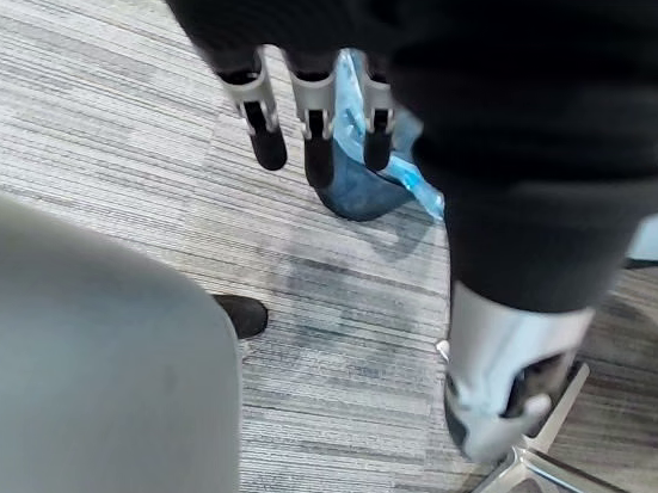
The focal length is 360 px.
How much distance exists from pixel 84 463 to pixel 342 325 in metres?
0.514

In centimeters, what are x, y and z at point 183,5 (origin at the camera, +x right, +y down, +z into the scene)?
(-2.7, -4.6, 7.0)

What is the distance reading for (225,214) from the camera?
57.3cm

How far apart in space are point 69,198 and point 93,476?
0.549 metres

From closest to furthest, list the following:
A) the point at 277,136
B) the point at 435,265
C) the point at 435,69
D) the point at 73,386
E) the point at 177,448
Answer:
the point at 435,69
the point at 73,386
the point at 177,448
the point at 277,136
the point at 435,265

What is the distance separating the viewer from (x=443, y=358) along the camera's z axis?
0.619m

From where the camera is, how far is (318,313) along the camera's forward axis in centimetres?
58.3

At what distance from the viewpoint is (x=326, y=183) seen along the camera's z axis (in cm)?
18.7

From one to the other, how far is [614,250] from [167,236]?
57.4 cm

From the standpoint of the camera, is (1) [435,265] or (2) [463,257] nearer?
(2) [463,257]

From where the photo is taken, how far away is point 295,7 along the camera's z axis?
0.061 m

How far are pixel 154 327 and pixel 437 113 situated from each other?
0.102 m

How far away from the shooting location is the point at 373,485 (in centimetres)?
56.4

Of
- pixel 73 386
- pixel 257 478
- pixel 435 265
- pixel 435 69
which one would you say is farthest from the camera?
pixel 435 265

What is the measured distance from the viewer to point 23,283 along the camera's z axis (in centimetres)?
8.8

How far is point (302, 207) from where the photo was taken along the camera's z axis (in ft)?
1.977

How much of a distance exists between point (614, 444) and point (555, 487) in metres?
0.207

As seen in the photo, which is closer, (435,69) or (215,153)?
(435,69)

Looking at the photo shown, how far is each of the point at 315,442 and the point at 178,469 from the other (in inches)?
19.76

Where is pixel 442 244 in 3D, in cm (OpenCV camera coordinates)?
(21.3, -0.5, 65.4)

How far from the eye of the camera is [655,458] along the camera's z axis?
67.5cm

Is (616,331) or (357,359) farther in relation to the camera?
(616,331)

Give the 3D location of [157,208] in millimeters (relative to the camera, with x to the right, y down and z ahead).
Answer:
(-250, -57, 553)
